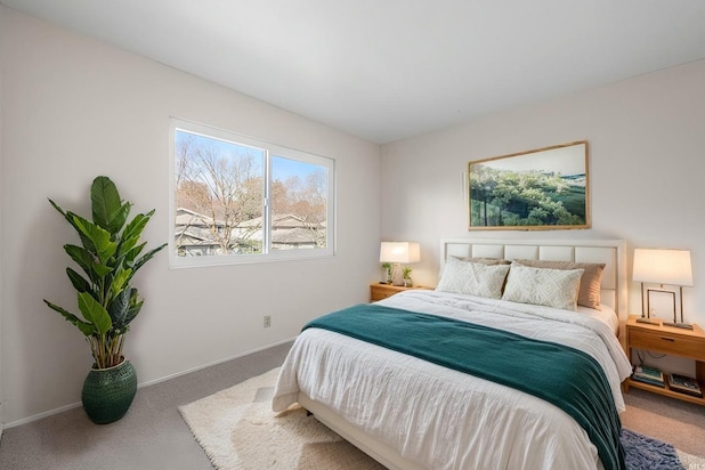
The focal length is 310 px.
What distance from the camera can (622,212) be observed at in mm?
2754

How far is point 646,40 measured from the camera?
217 centimetres

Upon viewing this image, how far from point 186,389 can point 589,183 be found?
155 inches

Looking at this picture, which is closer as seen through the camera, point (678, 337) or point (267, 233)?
point (678, 337)

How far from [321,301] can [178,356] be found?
5.35 feet

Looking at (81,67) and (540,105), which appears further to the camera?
(540,105)

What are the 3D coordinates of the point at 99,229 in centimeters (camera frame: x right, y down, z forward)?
(-150, -3, 182)

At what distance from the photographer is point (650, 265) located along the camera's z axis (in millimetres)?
2418

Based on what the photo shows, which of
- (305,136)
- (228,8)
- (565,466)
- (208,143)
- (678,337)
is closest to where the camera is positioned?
(565,466)

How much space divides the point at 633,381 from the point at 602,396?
1491 millimetres

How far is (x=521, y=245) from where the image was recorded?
3.20 metres

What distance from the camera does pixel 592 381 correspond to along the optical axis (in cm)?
140

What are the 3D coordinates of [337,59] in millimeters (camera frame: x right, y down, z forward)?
(-122, -1378, 2415)

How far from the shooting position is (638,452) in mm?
1748

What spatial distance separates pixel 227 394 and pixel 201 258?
1.18 m

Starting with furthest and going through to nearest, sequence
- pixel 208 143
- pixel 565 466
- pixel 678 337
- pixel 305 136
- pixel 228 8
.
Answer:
pixel 305 136 > pixel 208 143 > pixel 678 337 > pixel 228 8 > pixel 565 466

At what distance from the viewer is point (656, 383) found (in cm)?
233

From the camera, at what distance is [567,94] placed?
2.99 meters

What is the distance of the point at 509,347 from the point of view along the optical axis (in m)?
1.62

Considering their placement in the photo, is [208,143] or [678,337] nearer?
[678,337]

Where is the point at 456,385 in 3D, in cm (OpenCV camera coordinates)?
(46, 66, 136)

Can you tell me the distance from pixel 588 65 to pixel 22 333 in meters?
4.50

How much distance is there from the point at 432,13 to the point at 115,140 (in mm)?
2400
